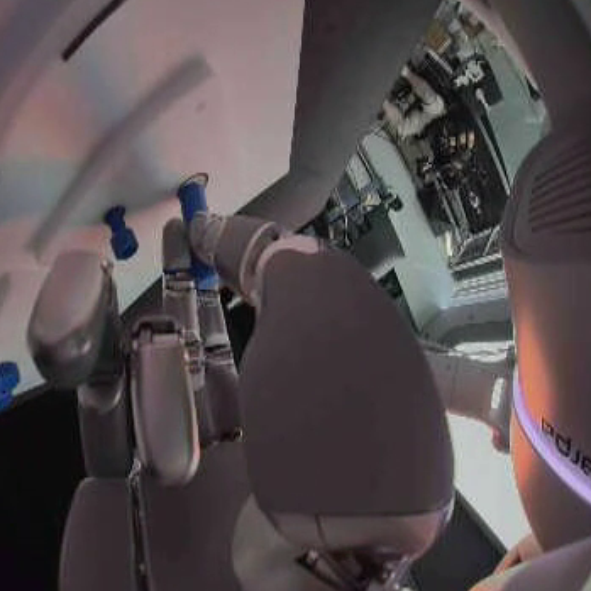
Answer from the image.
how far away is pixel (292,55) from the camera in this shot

Approx. 0.093 meters

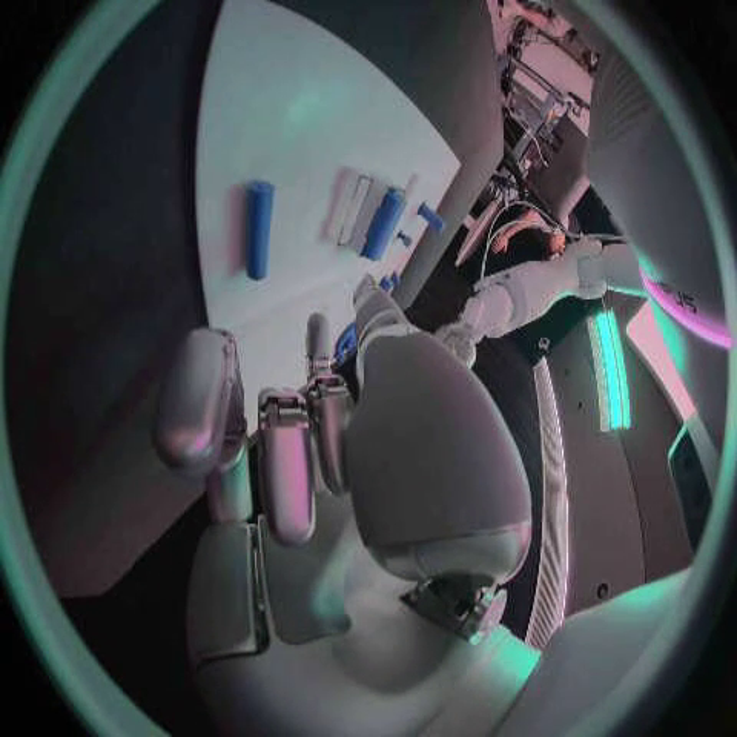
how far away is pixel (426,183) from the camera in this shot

Approx. 0.228 meters

